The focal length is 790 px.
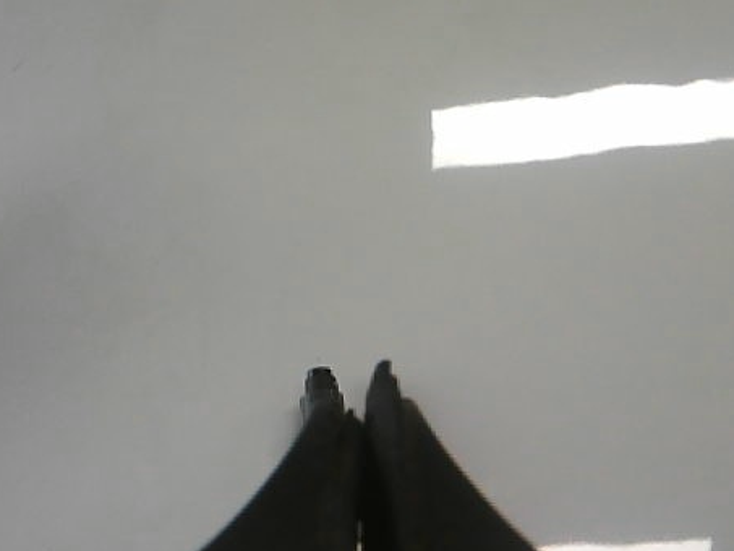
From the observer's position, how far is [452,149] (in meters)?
0.46

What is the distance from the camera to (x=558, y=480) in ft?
1.27

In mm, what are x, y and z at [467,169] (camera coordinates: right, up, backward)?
(58, 61, -457)

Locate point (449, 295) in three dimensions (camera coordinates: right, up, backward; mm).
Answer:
(44, -11, -427)

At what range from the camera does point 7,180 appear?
1.520 feet

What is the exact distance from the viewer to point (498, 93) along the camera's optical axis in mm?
476

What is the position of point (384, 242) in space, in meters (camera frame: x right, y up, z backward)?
(0.010, 0.018, -0.441)

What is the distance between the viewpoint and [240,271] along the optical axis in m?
0.44

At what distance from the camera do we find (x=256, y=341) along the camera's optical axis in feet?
1.38

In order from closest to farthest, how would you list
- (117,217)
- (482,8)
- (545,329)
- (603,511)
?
(603,511) < (545,329) < (117,217) < (482,8)

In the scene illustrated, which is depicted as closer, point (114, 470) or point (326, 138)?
point (114, 470)

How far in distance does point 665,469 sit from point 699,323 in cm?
8.0

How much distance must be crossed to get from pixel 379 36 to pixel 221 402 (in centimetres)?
24.6

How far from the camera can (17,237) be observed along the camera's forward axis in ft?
1.47

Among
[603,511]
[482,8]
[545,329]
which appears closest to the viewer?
[603,511]

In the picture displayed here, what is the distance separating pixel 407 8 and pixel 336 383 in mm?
246

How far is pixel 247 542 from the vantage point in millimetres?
80

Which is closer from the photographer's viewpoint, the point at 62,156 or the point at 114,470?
the point at 114,470

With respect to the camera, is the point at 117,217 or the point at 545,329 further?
the point at 117,217

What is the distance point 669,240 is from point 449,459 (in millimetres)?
371

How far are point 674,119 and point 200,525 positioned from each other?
1.131 feet

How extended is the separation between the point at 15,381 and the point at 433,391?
0.22m

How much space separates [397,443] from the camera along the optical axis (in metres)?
0.10
